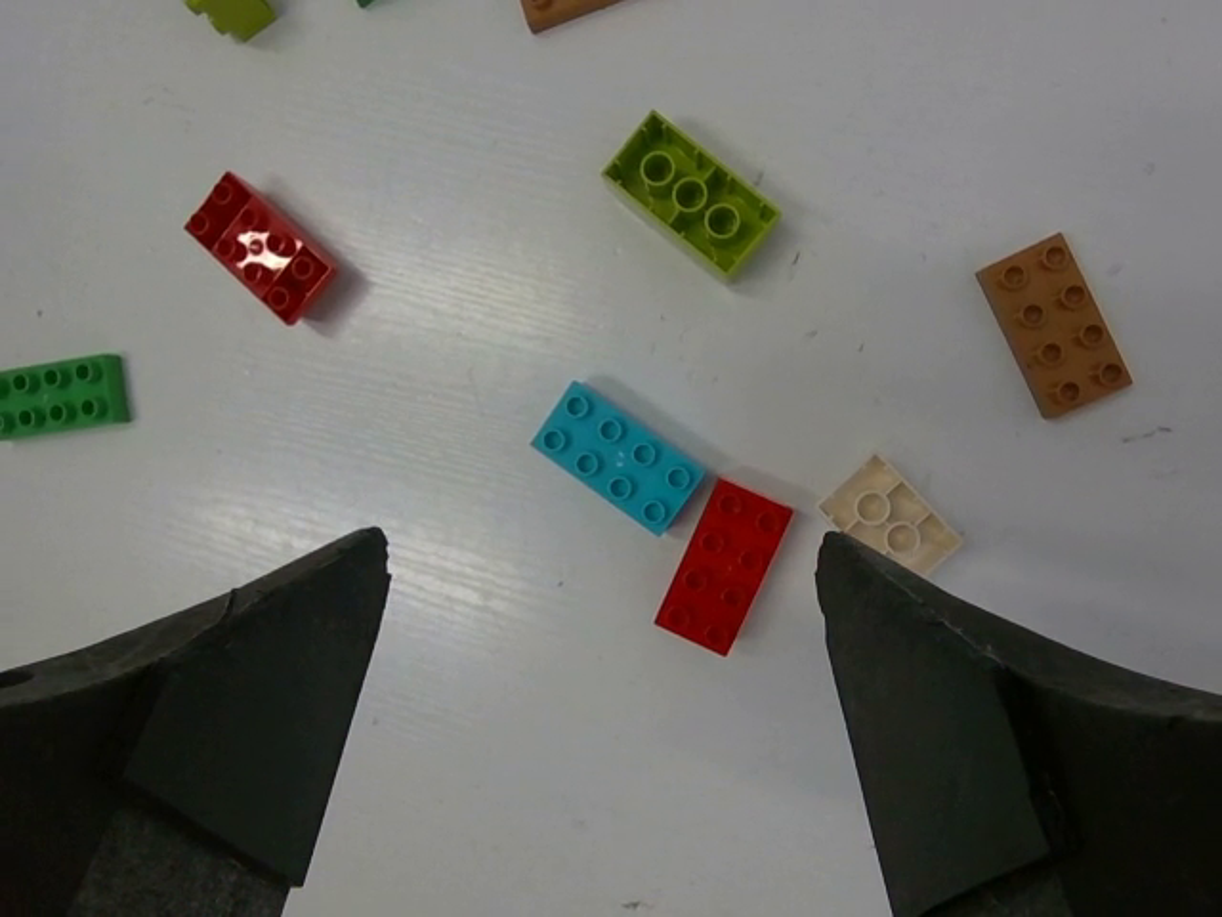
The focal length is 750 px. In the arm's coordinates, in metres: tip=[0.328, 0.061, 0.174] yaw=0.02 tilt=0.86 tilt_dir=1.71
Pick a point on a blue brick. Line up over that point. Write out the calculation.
Blue brick: pixel (608, 449)
Going straight down, the gripper lands at: (668, 494)
Error right in the image: about -0.024 m
Error up in the image: about 0.017 m
Image right, in the arm's axes = (cos(yaw), sin(yaw)) = (cos(0.02), sin(0.02)) = (1.000, 0.020)
Image up, in the arm's axes = (-sin(yaw), cos(yaw)) = (-0.020, 1.000)
Move = error right * image right + error up * image up = -0.024 * (1.000, 0.020) + 0.017 * (-0.020, 1.000) = (-0.024, 0.017) m
Target = tip + move = (0.328, 0.061) + (-0.024, 0.017) = (0.304, 0.078) m
Distance to move = sqrt((-0.024)^2 + 0.017^2) = 0.029 m
Lined up already (within 0.02 m)? 0.029 >= 0.02, so no
